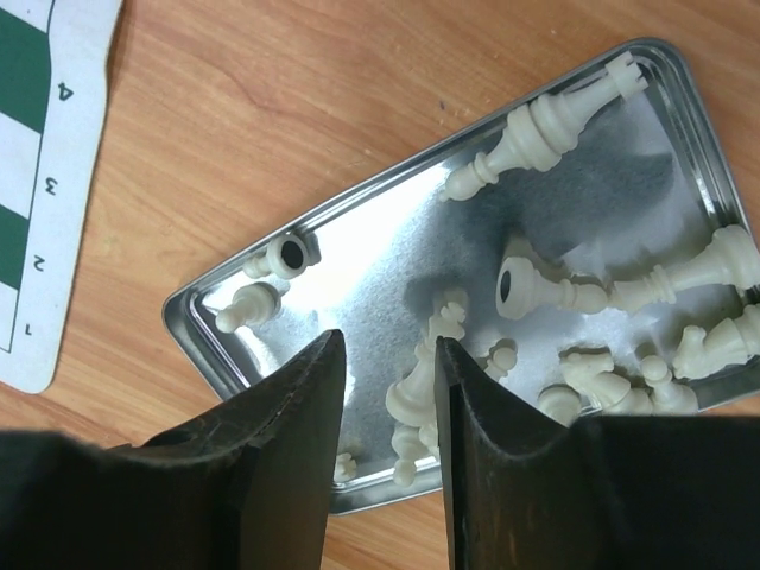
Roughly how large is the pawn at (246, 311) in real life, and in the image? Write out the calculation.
Actual size: about 2.2 cm
Endpoints: (226, 331), (270, 288)
Apparent size = sqrt((270 - 226)^2 + (331 - 288)^2) = 62 px
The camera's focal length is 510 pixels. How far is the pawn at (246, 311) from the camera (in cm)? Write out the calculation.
Distance from the camera = focal length * actual size / apparent size = 510 * 2.2 / 62 = 18.1 cm
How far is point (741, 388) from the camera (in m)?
0.165
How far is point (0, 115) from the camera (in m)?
0.181
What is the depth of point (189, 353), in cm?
20.1
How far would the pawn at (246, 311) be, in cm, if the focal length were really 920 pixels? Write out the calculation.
Distance from the camera = focal length * actual size / apparent size = 920 * 2.2 / 62 = 32.6 cm
